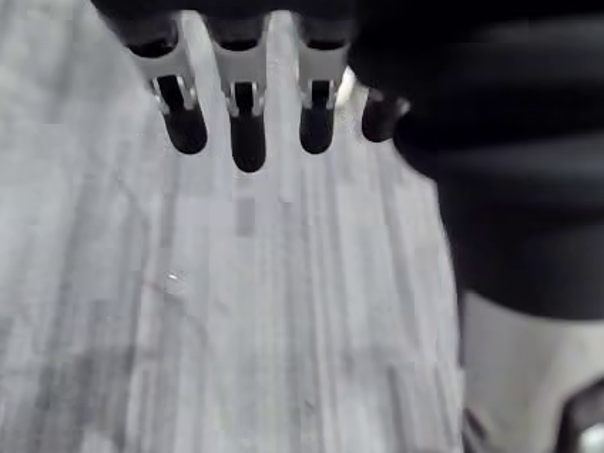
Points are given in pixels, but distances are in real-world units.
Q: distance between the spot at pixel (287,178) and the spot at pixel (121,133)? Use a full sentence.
Between the spot at pixel (287,178) and the spot at pixel (121,133), the distance is 11.4 inches.
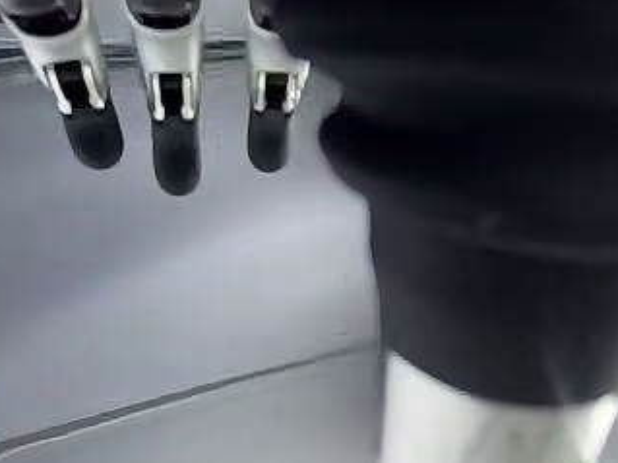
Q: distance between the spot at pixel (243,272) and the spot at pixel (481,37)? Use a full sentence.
Between the spot at pixel (243,272) and the spot at pixel (481,37), the distance is 55.9 inches.
